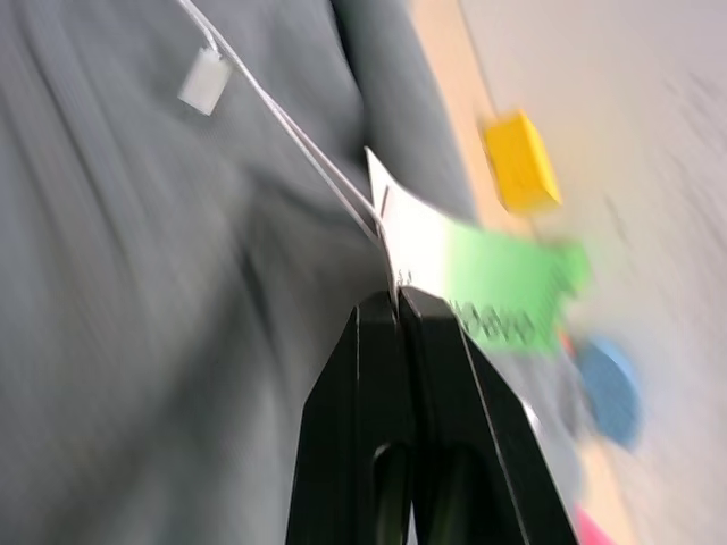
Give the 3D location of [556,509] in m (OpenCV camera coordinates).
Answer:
(0.025, 0.030, 0.056)

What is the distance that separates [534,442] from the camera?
6.1cm

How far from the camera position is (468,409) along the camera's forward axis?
0.206 feet

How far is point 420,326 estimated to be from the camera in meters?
0.075

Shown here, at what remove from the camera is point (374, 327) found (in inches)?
2.99

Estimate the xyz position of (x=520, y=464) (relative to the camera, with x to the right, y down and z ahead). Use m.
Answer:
(0.021, 0.025, 0.058)

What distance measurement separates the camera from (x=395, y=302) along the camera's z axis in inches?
3.56

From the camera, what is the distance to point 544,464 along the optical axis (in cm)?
5.9

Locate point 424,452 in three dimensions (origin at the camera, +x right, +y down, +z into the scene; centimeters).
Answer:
(1.0, 2.6, 6.4)

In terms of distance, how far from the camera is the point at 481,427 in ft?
0.199

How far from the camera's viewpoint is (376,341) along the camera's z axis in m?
0.073

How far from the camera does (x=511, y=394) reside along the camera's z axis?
0.066 metres
